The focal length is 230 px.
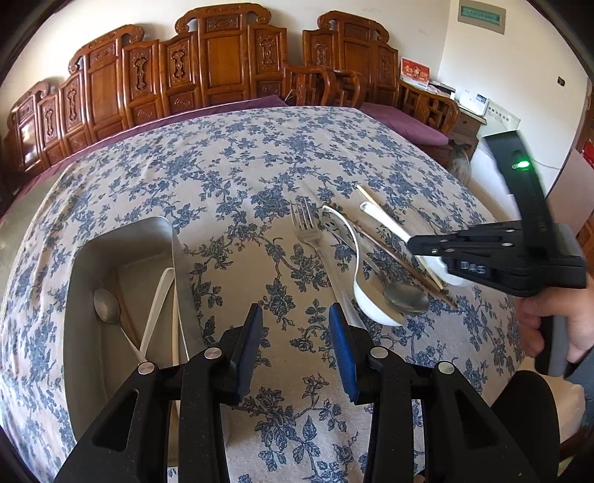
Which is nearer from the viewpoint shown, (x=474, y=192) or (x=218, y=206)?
(x=218, y=206)

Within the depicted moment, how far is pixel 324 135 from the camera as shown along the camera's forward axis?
1.509 feet

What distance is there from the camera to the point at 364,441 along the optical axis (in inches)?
5.05

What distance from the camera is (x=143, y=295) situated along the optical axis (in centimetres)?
19.3

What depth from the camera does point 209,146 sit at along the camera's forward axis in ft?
1.316

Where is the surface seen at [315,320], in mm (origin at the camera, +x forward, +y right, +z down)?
(196, 17, 60)

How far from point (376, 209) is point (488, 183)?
1.743 metres

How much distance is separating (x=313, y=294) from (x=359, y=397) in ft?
0.501

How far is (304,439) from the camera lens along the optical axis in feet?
0.428

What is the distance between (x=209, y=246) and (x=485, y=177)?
77.02 inches

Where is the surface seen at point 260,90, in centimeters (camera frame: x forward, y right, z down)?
(102.9, -20.0, -90.2)

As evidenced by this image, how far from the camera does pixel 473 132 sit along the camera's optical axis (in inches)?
44.24

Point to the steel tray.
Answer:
[88,268]

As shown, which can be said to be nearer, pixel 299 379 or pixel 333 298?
pixel 299 379

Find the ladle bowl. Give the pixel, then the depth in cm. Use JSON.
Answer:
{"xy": [371, 301], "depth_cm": 17.1}

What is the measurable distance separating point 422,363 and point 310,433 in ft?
0.386

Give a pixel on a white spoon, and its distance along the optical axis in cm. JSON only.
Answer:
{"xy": [158, 301], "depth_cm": 18.5}

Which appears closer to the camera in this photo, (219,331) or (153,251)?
(219,331)

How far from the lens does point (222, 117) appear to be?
1.711 feet

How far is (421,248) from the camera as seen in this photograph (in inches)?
7.94

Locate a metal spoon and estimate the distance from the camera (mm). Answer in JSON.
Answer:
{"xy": [105, 304], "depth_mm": 166}
